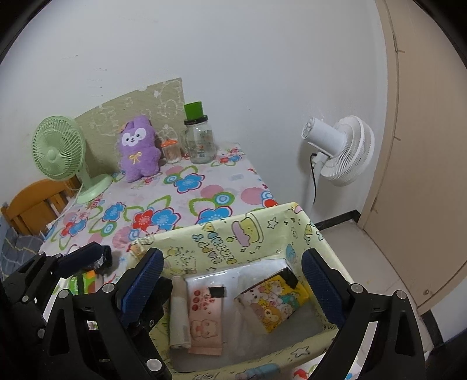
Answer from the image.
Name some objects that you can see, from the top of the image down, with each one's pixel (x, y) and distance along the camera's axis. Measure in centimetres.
1. glass jar: [200, 146], 50.4 cm
2. white fan: [346, 148], 51.8 cm
3. purple plush toy: [140, 158], 49.3 cm
4. yellow cartoon package: [266, 304], 15.6 cm
5. pink tissue pack: [205, 309], 18.3 cm

